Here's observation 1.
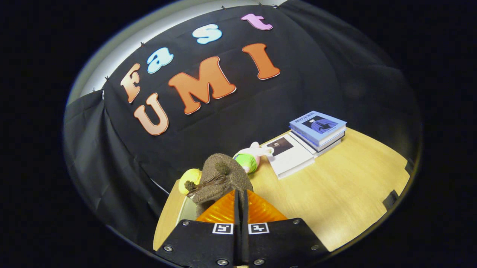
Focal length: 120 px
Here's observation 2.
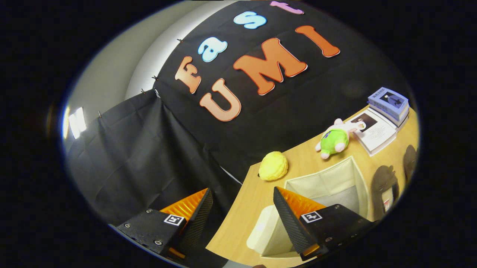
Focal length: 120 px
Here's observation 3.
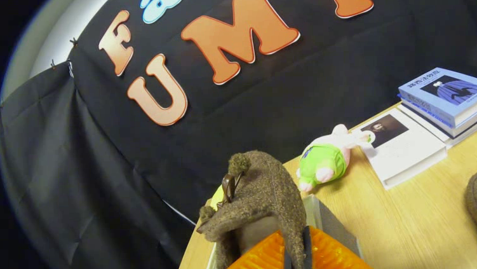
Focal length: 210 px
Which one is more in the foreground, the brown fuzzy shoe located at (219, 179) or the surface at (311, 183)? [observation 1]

brown fuzzy shoe located at (219, 179)

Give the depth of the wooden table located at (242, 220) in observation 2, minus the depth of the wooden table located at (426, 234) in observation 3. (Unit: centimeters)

31

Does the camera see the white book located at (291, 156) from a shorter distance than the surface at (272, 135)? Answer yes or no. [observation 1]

Yes

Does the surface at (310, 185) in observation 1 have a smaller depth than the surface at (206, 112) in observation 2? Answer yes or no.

Yes

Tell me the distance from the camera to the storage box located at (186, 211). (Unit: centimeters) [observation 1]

26

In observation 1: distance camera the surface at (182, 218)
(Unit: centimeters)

23

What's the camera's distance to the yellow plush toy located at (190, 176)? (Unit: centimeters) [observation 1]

55

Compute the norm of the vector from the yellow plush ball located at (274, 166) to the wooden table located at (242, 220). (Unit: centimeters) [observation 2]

36

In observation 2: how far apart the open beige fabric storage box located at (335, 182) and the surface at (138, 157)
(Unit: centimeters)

113

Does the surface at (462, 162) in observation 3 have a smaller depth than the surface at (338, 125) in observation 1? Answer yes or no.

Yes

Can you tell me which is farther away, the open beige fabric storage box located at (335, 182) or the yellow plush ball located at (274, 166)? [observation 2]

yellow plush ball

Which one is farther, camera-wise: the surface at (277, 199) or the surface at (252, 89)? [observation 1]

surface at (252, 89)

